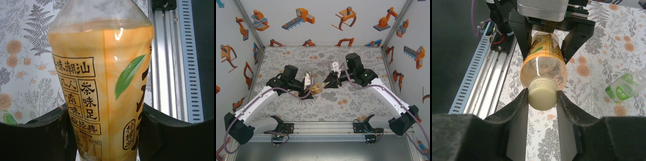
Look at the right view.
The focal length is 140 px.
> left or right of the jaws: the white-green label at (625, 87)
right
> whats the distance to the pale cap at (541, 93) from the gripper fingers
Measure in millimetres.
about 16 mm
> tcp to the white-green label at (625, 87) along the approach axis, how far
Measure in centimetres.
about 12.3 cm
